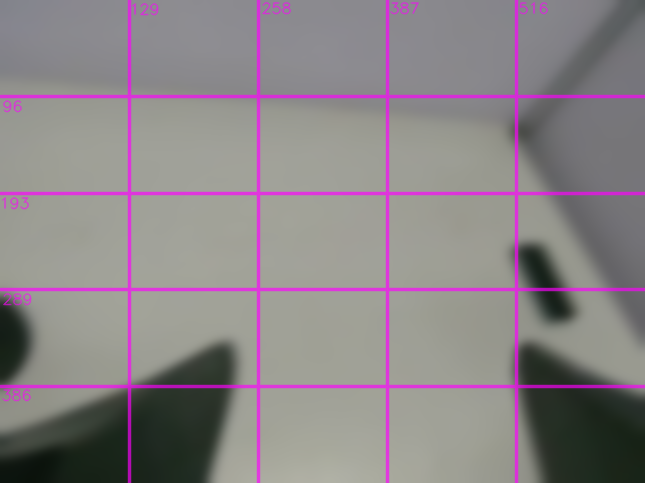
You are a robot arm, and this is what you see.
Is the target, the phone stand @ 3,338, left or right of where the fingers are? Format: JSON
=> {"result": "left"}
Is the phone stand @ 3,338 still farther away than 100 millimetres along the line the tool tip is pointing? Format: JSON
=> {"result": true}
